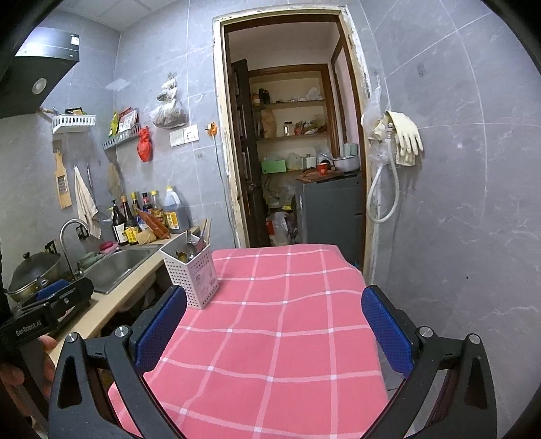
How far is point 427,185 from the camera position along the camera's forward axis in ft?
2.026

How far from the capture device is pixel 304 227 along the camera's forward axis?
1546mm

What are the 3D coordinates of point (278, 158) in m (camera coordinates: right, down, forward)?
(0.077, -0.734, 2.136)

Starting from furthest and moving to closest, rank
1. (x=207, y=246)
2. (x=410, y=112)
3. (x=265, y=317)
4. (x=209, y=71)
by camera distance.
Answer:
(x=209, y=71) > (x=410, y=112) > (x=207, y=246) > (x=265, y=317)

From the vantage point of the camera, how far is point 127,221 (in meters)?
0.903

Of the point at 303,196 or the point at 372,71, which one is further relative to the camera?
the point at 303,196

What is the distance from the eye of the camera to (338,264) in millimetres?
562

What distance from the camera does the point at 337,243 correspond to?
1453 mm

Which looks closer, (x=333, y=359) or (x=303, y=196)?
(x=333, y=359)

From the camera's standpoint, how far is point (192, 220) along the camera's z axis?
1.089 metres

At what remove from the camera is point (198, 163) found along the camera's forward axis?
3.221 ft

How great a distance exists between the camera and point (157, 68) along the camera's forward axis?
794 millimetres

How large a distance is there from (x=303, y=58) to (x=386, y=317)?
248.5 cm

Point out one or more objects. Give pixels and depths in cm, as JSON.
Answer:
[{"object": "table", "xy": [271, 338], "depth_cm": 36.0}]

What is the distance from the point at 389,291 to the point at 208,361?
109.8 centimetres

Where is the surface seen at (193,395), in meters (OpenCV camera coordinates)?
(-0.119, 0.256, 0.221)

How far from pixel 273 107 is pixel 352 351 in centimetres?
232.9

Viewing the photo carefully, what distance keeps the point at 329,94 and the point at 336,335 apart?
87.18 inches
